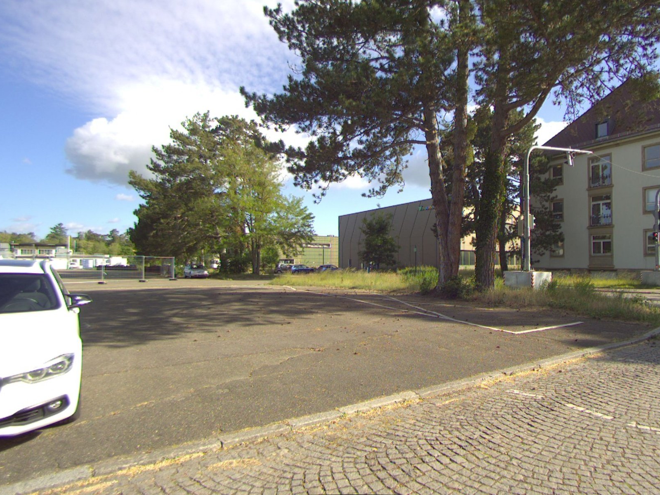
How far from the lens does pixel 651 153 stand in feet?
122

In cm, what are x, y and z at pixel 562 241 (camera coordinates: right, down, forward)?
(2302, -61, 3888)

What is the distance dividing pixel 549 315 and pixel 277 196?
4237cm

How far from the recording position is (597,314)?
9916mm

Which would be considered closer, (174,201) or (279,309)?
(279,309)

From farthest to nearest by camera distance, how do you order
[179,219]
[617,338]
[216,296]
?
[179,219] > [216,296] > [617,338]

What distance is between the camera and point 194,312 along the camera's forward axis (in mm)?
10116

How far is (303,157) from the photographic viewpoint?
12.1 metres

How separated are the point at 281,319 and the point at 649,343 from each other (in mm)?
7405

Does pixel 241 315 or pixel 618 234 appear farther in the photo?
pixel 618 234

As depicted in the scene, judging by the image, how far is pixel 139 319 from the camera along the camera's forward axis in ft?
30.5

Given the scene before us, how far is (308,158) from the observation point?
12870mm

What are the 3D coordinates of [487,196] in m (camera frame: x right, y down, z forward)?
(5.93, -1.82, 14.95)

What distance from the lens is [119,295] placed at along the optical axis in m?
13.5

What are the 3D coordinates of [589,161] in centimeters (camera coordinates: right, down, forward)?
(2453, -778, 3691)

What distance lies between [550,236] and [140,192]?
42.7 meters

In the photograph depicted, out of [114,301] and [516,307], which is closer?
[516,307]

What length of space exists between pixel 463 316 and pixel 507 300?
11.4ft

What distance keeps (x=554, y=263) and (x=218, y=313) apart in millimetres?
38693

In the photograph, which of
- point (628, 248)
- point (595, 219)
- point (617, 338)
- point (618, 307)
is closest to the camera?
point (617, 338)

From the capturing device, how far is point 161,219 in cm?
4284

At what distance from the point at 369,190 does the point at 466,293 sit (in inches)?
346

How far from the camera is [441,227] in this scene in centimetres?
1547
